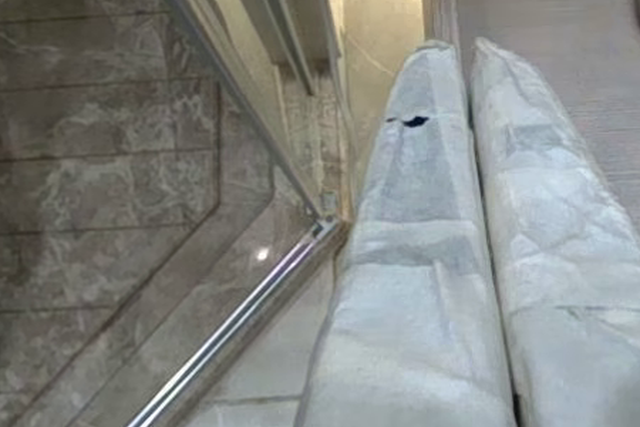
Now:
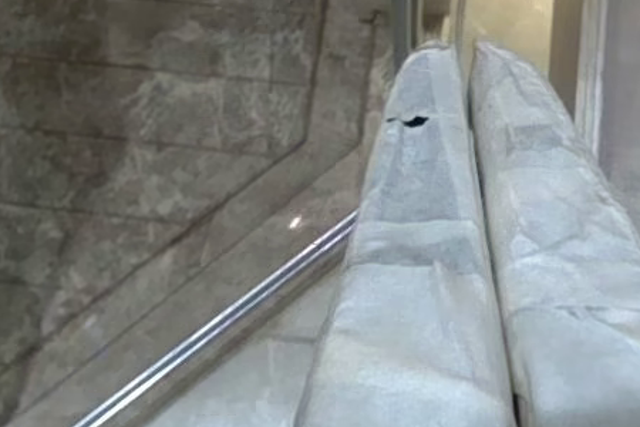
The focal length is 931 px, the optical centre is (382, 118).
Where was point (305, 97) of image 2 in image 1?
[213, 160]
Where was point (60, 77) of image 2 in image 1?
out of view
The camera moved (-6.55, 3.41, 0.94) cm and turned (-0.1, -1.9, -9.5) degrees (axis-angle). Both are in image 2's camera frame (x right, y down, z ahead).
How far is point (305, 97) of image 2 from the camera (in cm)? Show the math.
In image 1: (213, 160)
Lens distortion: small
Without the rotation = (213, 160) rotated by (0.1, 1.9, 9.5) degrees = (240, 132)
Disparity in x = 240 − 305 = -65 px
Pixels from centre = 240 − 382 = -142 px
Depth = (focal length × move right − pixels from centre × move ahead) / disparity = (931 × (-6.55) − (-142) × 0.94) / (-65) = (-6098.05 − (-133.48)) / (-65) = -5964.57 / (-65) = 91.8 cm
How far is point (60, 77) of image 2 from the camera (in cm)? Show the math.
In image 1: out of view, so can't triangulate
Depth ≈ 92.5 cm
